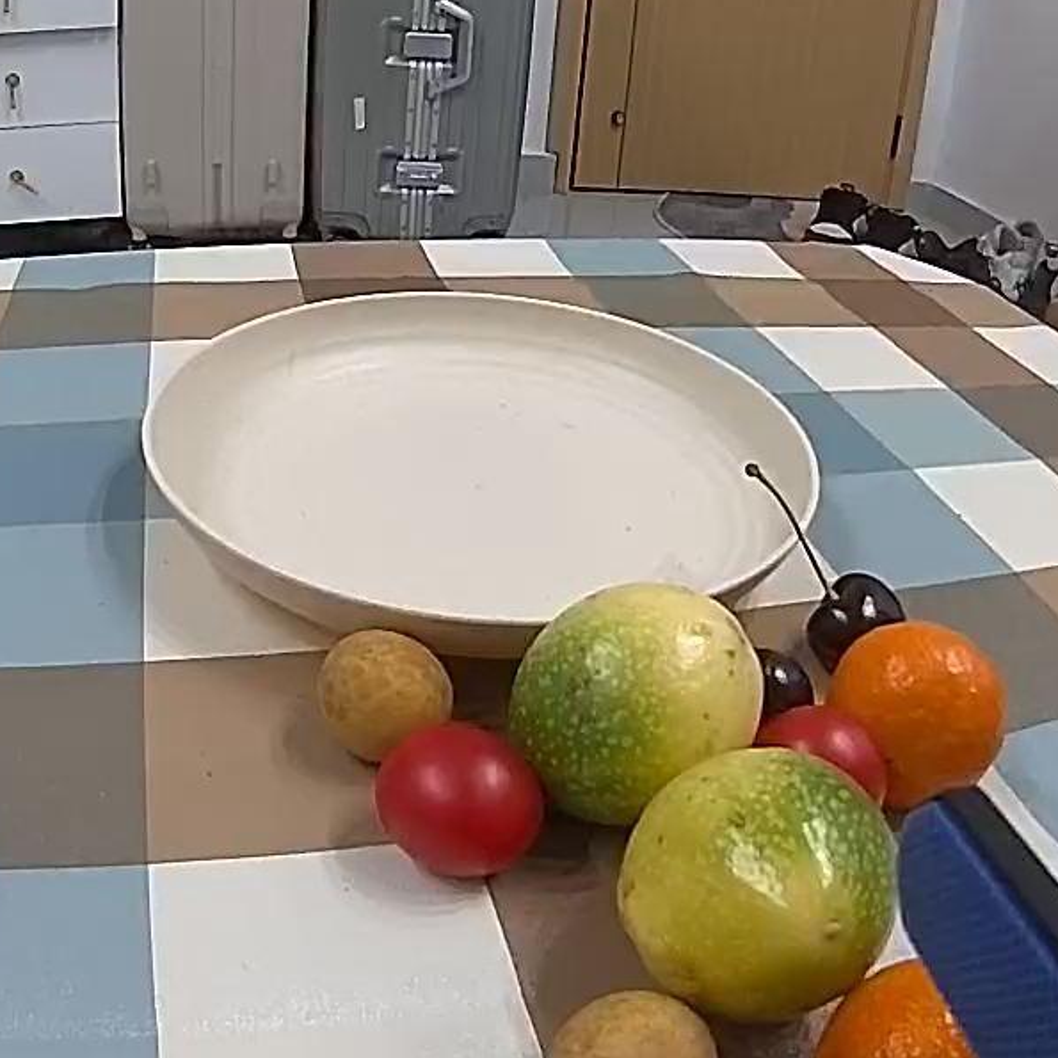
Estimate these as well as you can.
The displacement taking the green-yellow passion fruit at (758,884) to the plate at (292,440), expressed in the camera's left/right, up/down and forward/back, is 11.0 centimetres left, 8.6 centimetres up and 21.4 centimetres forward.
Which way the cherry tomato at (461,799) moves to reach the plate at (292,440), left or right in the image: left.
the depth move for the cherry tomato at (461,799) to reach the plate at (292,440), relative to the camera, is farther
For the cherry tomato at (461,799) versus the plate at (292,440) in the camera frame, the vertical direction is down.
